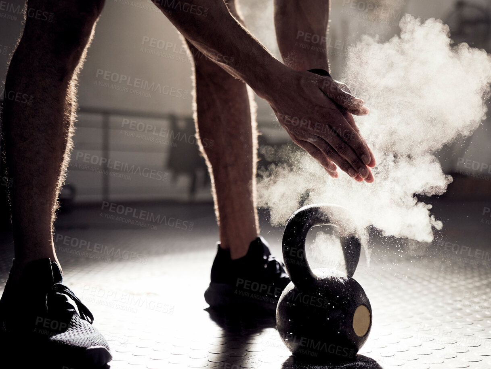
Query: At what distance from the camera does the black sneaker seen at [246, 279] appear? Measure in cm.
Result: The camera is 129.3 cm from the black sneaker seen at [246, 279].
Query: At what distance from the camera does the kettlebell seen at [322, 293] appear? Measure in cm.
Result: The camera is 102.3 cm from the kettlebell seen at [322, 293].
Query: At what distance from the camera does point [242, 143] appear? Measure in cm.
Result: The camera is 141.0 cm from point [242, 143].
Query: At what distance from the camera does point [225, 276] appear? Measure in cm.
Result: The camera is 130.4 cm from point [225, 276].
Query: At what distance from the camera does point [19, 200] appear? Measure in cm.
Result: The camera is 107.1 cm from point [19, 200].
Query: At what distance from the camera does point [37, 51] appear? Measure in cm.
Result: The camera is 111.3 cm from point [37, 51].
